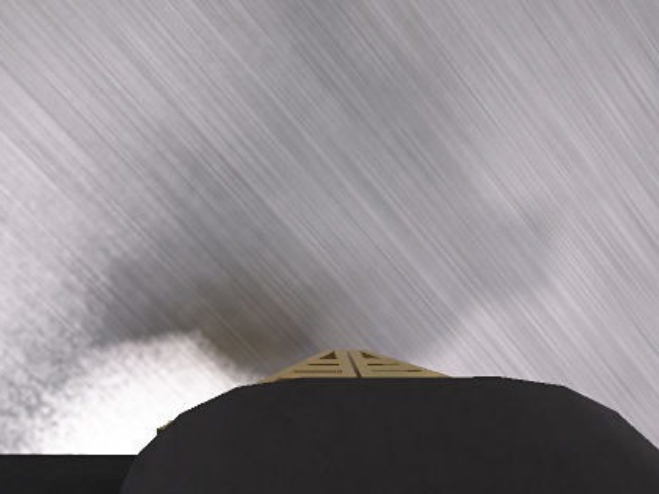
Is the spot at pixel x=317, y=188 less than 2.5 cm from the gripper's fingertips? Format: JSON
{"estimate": false}
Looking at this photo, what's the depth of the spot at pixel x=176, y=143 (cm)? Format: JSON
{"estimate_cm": 14}
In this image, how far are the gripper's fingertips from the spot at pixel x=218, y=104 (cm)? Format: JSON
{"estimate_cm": 8}
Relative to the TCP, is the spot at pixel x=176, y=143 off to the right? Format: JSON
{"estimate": false}
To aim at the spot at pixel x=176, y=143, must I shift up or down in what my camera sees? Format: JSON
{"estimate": "up"}
